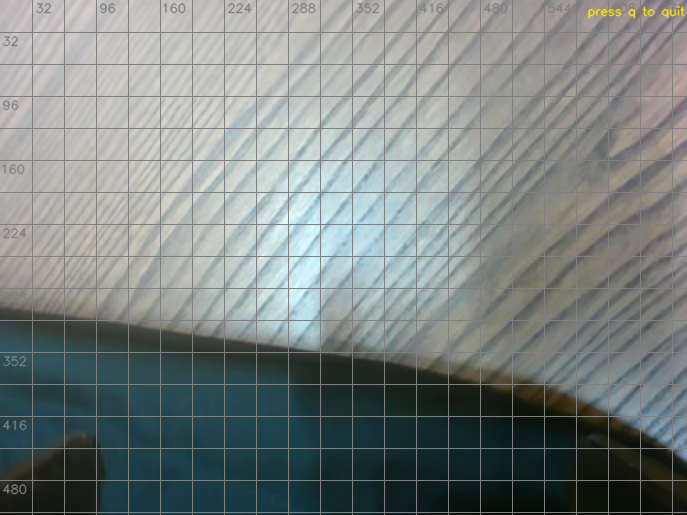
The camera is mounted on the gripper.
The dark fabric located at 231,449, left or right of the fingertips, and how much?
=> left 1.8 inches
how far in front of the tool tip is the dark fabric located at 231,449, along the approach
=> 4.0 inches
